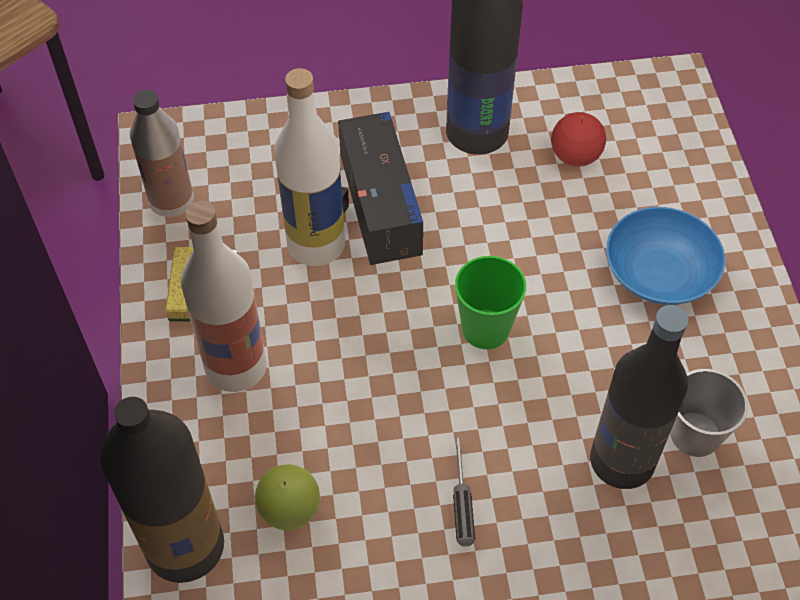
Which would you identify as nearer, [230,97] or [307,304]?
[307,304]

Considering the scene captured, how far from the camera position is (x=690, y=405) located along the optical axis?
138.1 cm

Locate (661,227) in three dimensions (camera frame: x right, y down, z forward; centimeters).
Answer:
(33.9, -9.4, 152.9)

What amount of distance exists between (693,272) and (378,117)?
0.457 meters

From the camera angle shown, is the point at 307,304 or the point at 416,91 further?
the point at 416,91

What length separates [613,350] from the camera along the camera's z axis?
144.5 centimetres

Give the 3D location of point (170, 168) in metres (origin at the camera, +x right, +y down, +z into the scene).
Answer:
(-0.290, -0.166, 1.486)

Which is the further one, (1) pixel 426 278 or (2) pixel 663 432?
(1) pixel 426 278

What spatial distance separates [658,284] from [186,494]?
0.678 meters

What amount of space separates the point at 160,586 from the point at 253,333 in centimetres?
29.5

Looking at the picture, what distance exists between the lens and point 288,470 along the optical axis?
128.8 centimetres

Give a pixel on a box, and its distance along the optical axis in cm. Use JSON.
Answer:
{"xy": [380, 188], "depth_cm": 149.5}

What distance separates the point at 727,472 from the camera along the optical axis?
1.354 metres

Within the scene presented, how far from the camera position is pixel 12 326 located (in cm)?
164.4

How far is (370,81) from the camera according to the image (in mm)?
2785

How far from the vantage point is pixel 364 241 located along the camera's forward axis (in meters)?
1.526

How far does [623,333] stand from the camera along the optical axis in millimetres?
1459

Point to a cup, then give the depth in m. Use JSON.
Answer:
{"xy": [708, 412], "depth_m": 1.383}

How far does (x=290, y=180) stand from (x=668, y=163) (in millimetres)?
548
